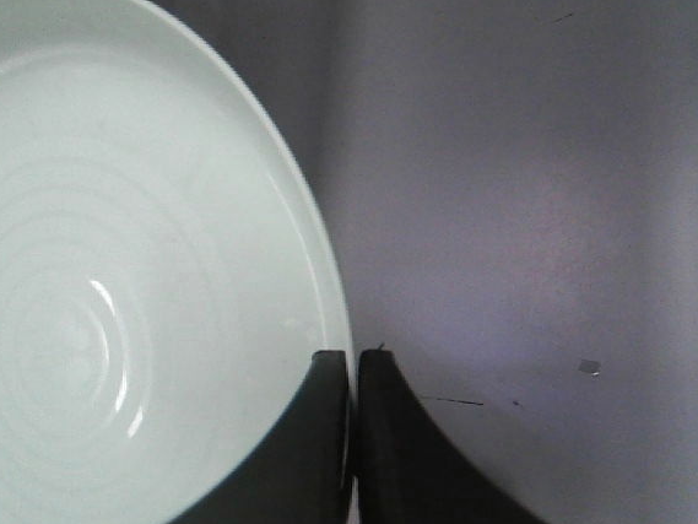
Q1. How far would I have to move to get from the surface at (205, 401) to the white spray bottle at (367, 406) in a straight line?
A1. I can't see the white spray bottle here.

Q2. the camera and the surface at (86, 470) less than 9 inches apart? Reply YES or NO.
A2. YES

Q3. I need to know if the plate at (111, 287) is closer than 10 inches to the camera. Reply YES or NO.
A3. YES

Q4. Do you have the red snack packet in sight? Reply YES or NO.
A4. NO

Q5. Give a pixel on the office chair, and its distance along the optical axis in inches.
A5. The camera can't see the office chair from here.

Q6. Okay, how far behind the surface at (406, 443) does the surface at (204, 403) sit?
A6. 2.4 inches

